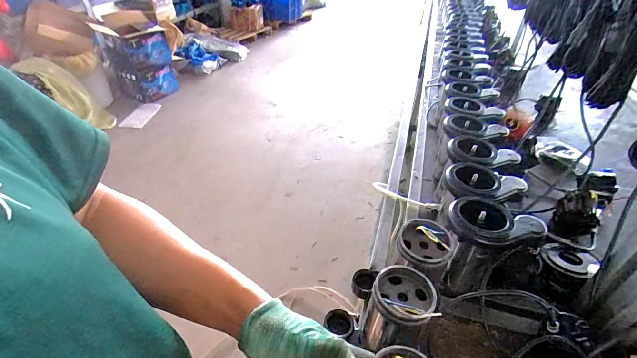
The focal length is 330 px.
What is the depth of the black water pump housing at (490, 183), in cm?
74.6
